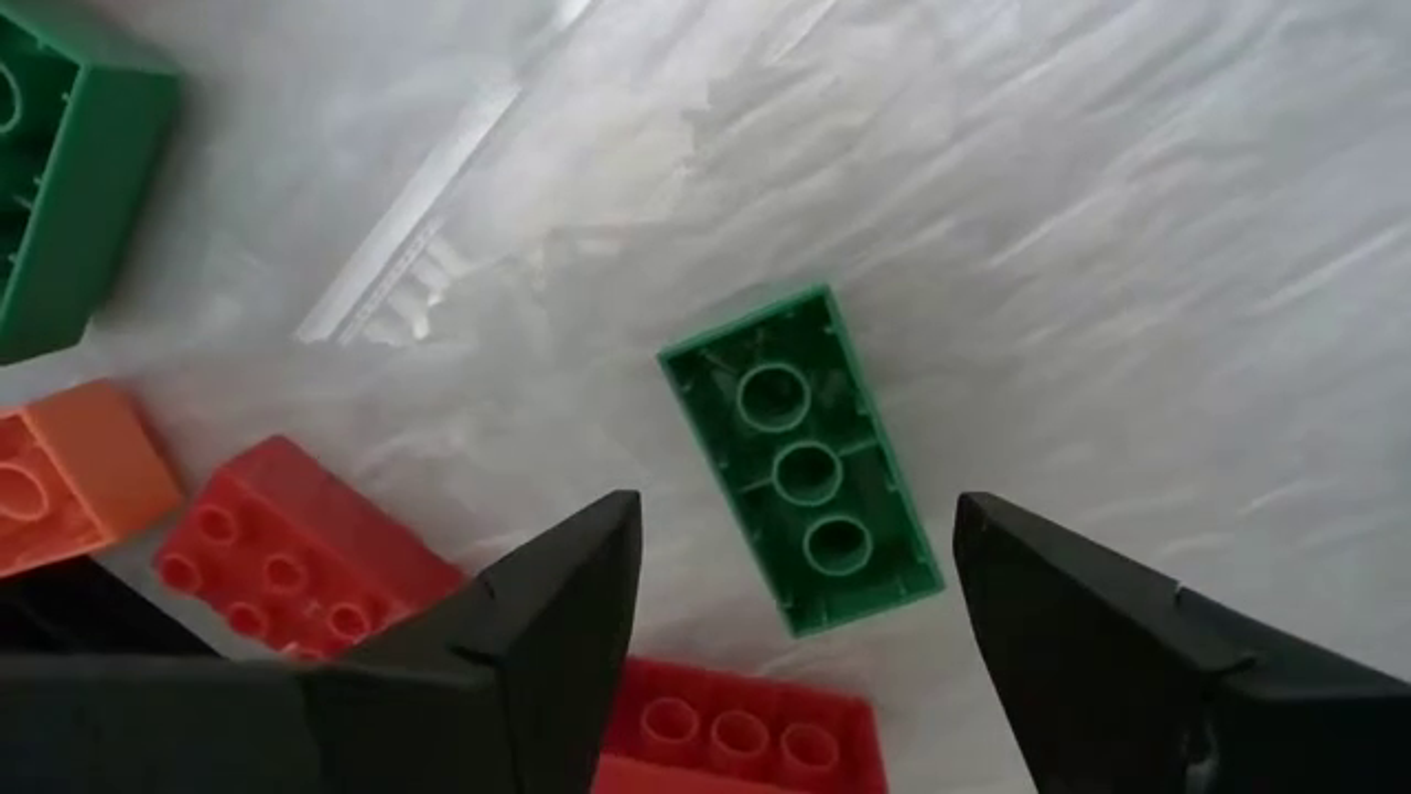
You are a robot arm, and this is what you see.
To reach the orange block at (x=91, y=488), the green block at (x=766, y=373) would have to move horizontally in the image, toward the left.
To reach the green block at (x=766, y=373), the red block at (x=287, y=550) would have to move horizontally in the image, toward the right.
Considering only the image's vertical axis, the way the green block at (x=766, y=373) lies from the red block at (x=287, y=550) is up.
